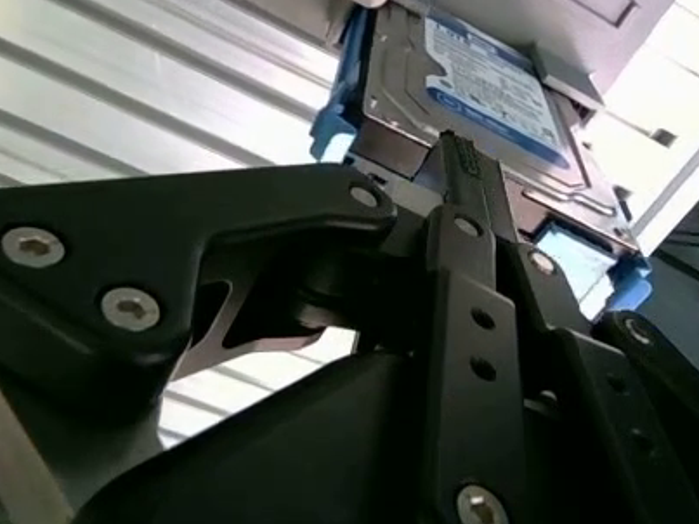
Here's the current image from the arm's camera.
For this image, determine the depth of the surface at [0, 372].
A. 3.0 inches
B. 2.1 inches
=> A. 3.0 inches
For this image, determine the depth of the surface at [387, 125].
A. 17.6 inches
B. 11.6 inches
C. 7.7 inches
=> C. 7.7 inches
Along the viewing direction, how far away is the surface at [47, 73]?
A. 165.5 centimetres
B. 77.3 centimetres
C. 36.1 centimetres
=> C. 36.1 centimetres
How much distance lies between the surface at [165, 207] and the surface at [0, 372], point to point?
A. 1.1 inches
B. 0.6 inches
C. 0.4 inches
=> A. 1.1 inches
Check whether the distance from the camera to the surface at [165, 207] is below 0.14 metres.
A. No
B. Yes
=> B. Yes
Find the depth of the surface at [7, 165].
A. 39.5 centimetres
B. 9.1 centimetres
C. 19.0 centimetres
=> A. 39.5 centimetres
